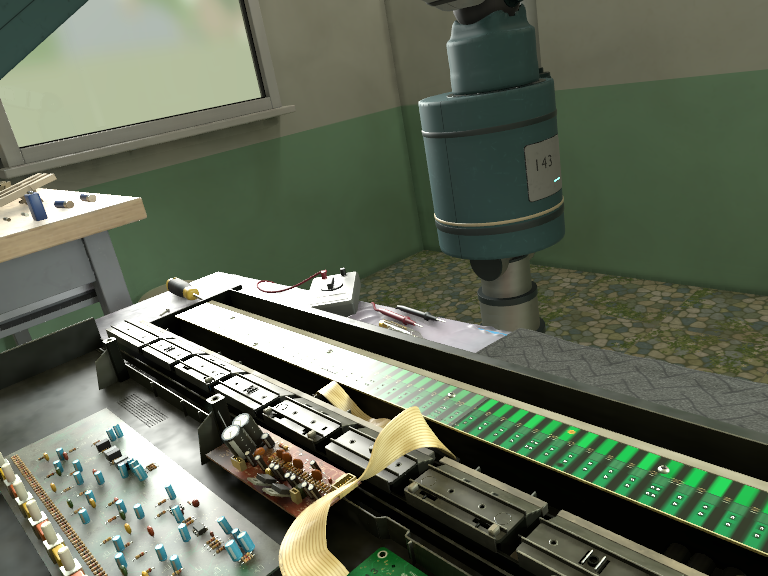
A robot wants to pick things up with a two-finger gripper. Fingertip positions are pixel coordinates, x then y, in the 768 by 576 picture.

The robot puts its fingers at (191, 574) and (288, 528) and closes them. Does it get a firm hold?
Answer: No

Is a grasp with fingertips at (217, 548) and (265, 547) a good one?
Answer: Yes

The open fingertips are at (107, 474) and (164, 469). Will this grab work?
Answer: No

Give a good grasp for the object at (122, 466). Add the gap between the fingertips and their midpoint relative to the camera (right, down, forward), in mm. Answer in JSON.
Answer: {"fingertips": [[119, 487], [150, 458]], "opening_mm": 33, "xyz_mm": [-189, 141, 472]}

